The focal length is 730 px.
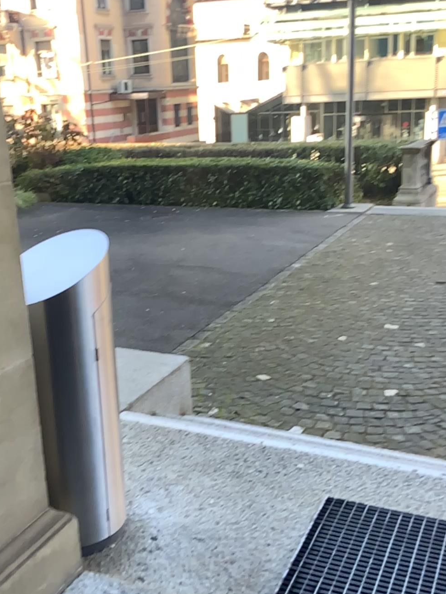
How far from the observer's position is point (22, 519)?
2.19m

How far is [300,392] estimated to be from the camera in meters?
4.77

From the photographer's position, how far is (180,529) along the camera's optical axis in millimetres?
2596

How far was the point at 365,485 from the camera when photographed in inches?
113

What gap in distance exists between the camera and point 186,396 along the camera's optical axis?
15.0 ft

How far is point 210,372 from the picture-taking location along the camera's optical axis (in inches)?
197

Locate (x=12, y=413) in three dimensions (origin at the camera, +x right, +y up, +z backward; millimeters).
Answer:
(-616, -340, -2105)

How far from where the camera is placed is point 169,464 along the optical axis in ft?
9.95

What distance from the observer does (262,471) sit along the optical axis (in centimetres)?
298

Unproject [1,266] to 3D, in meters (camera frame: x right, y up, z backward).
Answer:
(-0.61, 0.09, -1.99)

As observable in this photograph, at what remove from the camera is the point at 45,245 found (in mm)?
2523

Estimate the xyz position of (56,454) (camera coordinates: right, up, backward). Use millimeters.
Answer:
(-537, -509, -2332)
